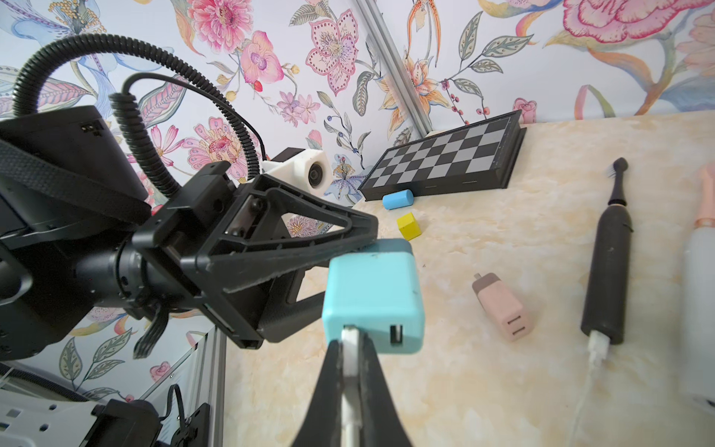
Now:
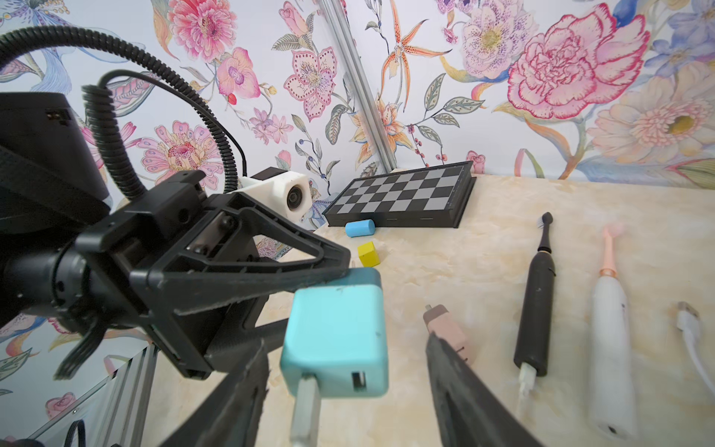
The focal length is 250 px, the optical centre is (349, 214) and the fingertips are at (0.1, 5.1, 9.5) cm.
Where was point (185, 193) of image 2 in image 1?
[216, 184]
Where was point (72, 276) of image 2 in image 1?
[132, 271]
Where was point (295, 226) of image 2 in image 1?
[321, 200]
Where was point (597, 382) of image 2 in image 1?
[691, 351]
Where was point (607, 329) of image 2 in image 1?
[705, 291]
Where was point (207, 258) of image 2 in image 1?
[245, 239]
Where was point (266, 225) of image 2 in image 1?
[293, 203]
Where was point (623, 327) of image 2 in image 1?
out of view
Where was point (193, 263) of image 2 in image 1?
[233, 245]
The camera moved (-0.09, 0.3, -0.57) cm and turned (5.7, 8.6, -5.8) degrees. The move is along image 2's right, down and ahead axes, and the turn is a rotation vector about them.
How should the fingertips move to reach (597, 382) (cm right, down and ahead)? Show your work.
Match in image 1: (691, 351)
Lens distortion: small
Corrected for the turn = (691, 351) rotated by (-5.7, -8.6, 5.8) degrees = (603, 388)
Disparity in x = 603 - 597 = 6 px, too small to triangulate
Estimated depth ≈ 19.3 cm
Right of the camera ≈ 19.2 cm
Down from the camera ≈ 12.1 cm
Offset = (right, down, depth) - fingertips = (19.2, 12.1, 19.3) - (0.1, 5.1, 9.5) = (19.1, 7.0, 9.8) cm
Between the fingers? no
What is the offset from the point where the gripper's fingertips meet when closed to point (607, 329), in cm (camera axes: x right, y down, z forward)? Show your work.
Match in image 1: (705, 291)
Lens distortion: small
Corrected for the turn = (705, 291) rotated by (-5.7, -8.6, 5.8) degrees = (612, 333)
Disparity in x = 612 - 607 = 5 px, too small to triangulate
Estimated depth ≈ 21.2 cm
Right of the camera ≈ 21.9 cm
Down from the camera ≈ 9.1 cm
Offset = (right, down, depth) - fingertips = (21.9, 9.1, 21.2) - (0.1, 5.1, 9.5) = (21.8, 4.0, 11.7) cm
Between the fingers? no
